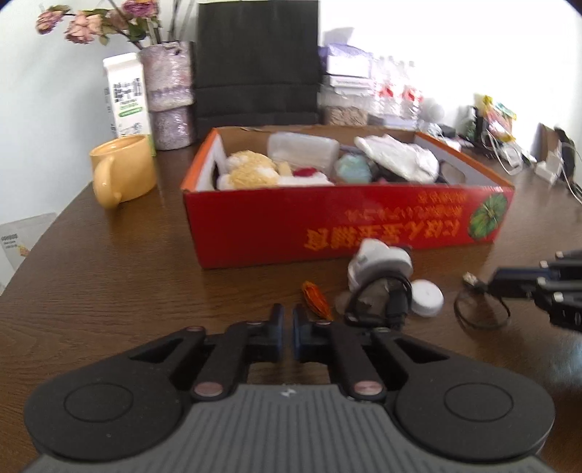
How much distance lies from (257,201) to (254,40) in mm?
454

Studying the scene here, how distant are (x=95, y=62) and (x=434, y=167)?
0.771 meters

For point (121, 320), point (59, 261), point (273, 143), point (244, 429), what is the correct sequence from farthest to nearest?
point (273, 143), point (59, 261), point (121, 320), point (244, 429)

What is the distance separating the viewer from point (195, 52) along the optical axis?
17.08 inches

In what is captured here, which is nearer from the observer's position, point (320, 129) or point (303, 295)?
point (303, 295)

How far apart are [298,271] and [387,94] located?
1.944 ft

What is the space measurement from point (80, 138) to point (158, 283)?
65.9 cm

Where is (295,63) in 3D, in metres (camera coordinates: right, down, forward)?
(0.013, -0.363, 0.465)

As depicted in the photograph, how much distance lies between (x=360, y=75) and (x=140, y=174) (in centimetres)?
46.4

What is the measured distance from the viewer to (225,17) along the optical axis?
1.294 feet

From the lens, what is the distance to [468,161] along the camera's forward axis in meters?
0.287

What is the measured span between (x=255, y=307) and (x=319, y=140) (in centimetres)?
21.8

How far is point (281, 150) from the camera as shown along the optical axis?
12.79 inches

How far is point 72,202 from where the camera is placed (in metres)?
0.338

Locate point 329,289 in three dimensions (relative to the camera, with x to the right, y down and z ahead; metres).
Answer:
(0.030, 0.035, 0.201)

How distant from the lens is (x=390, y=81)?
22.64 inches

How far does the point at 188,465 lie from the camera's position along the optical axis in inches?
1.32

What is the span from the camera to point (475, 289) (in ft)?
0.634

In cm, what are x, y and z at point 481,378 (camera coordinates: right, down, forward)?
(5.1, 3.6, 5.2)

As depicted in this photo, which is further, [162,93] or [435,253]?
[162,93]

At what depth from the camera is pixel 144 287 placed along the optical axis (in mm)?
199

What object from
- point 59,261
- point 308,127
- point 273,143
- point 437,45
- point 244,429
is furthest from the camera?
point 437,45

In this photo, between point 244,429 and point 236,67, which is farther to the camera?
point 236,67
